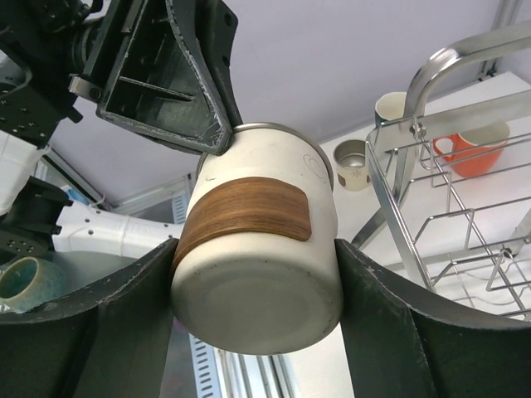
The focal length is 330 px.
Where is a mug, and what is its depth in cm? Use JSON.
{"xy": [257, 290], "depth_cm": 10.8}
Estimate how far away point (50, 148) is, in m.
0.65
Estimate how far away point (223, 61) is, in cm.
19.9
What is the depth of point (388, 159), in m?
0.30
